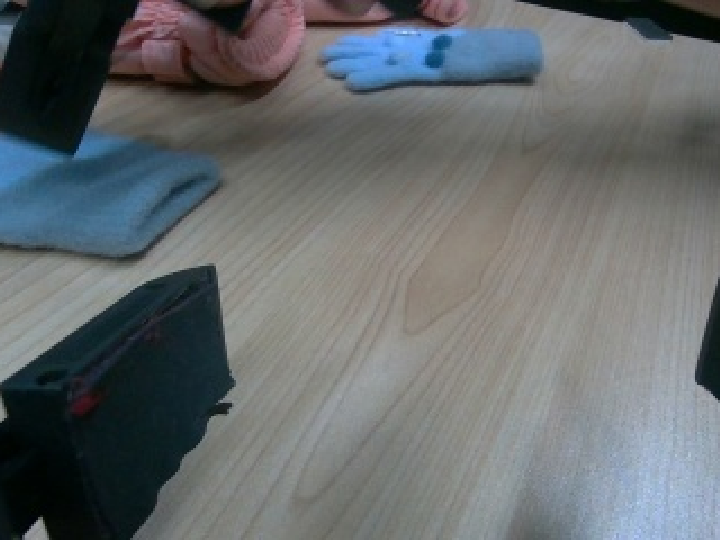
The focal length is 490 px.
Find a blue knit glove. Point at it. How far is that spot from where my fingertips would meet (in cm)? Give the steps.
Where the fingertips would meet: pixel (458, 302), depth ≈ 11.4 cm
Blue knit glove: pixel (401, 57), depth ≈ 29.1 cm
Forward = object depth − fingertip depth = 29.1 − 11.4 = 17.7 cm
Right of the fingertips ≈ -1.8 cm
Down from the fingertips ≈ -13.5 cm
Distance = √(forward² + right² + down²) = √(17.7² + (-1.8)² + (-13.5)²) = 22.3 cm
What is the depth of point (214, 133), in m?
0.235
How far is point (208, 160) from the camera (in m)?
0.197
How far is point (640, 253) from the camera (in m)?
0.191
